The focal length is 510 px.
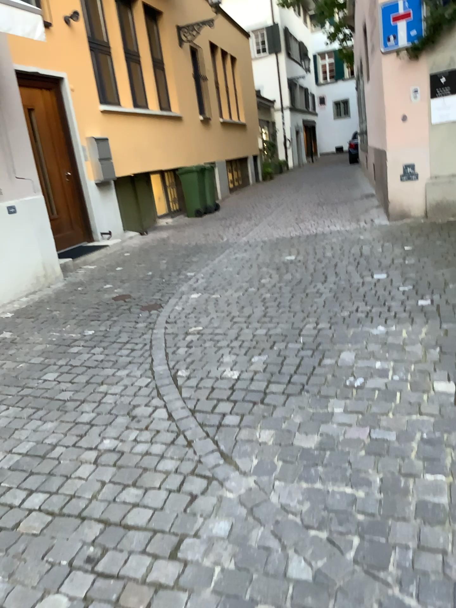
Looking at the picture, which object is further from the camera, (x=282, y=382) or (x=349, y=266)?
(x=349, y=266)

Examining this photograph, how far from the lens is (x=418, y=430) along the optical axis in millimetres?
2260

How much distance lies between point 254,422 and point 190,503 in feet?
2.03

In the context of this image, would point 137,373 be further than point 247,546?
Yes

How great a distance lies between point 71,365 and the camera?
3486 millimetres

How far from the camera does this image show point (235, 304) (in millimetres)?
4309

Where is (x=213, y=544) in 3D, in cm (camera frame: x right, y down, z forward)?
(-5, 87, 178)

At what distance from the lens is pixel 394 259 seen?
4.87 m

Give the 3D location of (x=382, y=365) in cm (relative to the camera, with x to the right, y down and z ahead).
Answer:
(89, 39, 288)

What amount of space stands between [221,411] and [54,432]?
0.87 meters

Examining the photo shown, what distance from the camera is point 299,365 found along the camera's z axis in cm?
304

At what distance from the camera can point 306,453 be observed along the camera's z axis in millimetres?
2219

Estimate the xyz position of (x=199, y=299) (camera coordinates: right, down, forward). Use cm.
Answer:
(-25, 2, 457)

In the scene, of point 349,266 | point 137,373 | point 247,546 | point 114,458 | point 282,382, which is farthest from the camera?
point 349,266

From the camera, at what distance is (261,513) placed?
1905 mm

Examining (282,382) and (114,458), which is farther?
(282,382)

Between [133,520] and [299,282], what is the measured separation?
306 centimetres

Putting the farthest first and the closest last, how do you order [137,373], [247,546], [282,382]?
[137,373] → [282,382] → [247,546]

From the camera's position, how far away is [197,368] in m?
3.21

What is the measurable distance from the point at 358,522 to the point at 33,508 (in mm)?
1290

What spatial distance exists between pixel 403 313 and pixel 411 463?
65.2 inches

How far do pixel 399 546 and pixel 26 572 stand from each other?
1.27 metres

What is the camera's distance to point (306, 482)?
2.04 metres
